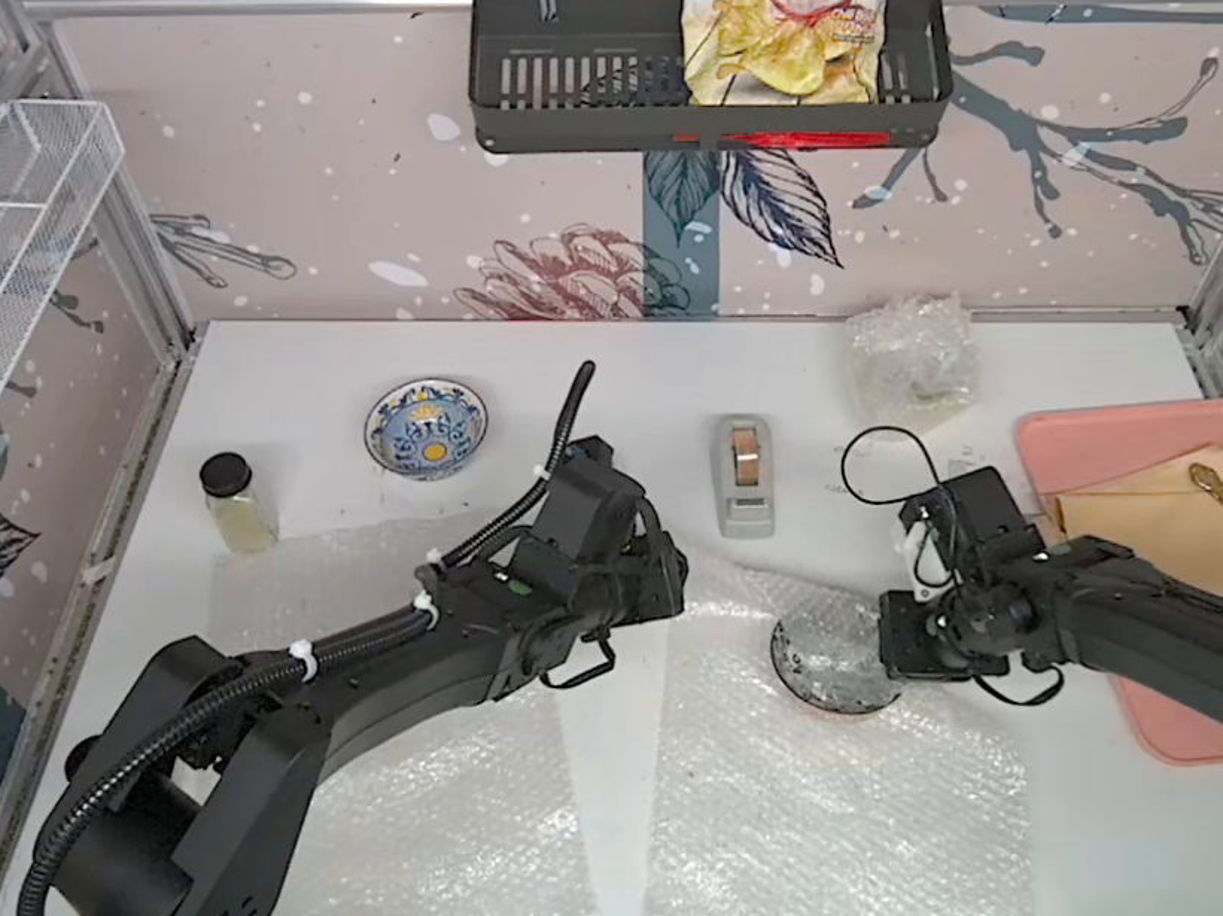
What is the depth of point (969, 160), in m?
1.12
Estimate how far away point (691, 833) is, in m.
0.86
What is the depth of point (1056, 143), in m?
1.11
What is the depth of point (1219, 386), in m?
1.23
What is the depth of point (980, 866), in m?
0.85
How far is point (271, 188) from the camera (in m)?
1.13
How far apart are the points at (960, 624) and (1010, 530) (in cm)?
8.1
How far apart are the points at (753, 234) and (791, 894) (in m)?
0.68
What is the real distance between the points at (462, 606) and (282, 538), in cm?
48.3
